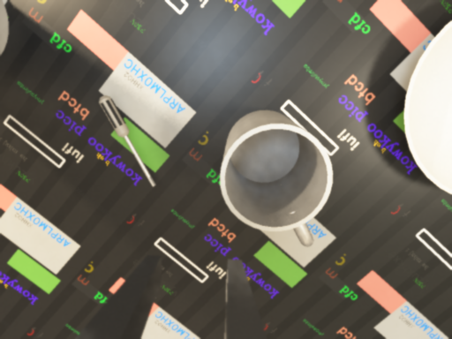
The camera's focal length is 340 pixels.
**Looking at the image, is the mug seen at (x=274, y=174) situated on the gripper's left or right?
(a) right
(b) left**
a

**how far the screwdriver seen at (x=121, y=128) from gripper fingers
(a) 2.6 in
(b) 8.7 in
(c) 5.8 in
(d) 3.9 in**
b

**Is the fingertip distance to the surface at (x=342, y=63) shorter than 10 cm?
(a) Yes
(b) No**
b

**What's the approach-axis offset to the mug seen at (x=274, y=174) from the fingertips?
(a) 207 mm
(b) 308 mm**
a

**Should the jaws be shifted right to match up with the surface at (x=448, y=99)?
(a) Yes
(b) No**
a

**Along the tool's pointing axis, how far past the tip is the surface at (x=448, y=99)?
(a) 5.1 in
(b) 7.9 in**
b

